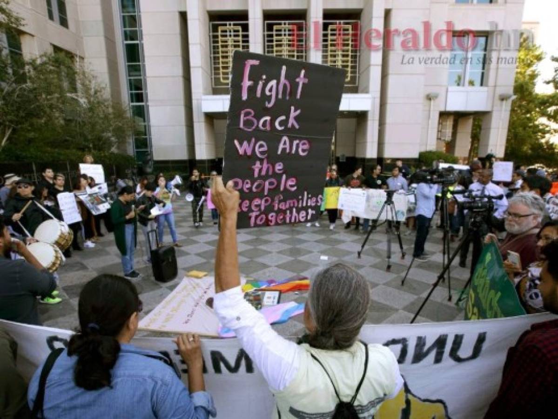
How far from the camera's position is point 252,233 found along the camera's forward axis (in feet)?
28.3

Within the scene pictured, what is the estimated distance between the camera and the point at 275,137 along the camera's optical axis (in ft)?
7.13

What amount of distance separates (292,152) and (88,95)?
18.2m

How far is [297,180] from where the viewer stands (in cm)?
238

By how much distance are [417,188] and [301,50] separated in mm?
15537

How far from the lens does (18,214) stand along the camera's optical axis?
525 centimetres

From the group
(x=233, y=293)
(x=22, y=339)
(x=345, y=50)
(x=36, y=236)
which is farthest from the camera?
(x=345, y=50)

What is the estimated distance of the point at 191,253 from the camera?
7008 mm

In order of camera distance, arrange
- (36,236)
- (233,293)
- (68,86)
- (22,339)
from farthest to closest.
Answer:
(68,86) > (36,236) > (22,339) > (233,293)

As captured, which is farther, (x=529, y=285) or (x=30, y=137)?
(x=30, y=137)

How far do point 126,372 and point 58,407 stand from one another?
27 centimetres

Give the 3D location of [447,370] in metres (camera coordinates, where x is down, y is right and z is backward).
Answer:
(1.03, 1.08, -1.91)

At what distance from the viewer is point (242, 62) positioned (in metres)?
1.85

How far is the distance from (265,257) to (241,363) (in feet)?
15.9

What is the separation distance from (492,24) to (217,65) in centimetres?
1755

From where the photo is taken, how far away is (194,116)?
1711cm

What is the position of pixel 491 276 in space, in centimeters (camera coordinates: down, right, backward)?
(54, 169, -238)

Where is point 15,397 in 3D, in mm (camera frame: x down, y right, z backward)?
(978, -1375, -1558)

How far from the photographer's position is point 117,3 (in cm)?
2052

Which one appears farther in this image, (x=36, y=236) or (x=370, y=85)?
(x=370, y=85)

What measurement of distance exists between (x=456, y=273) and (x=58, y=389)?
20.4 ft

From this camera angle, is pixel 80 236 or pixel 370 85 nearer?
pixel 80 236

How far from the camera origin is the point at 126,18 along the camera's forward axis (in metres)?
20.6
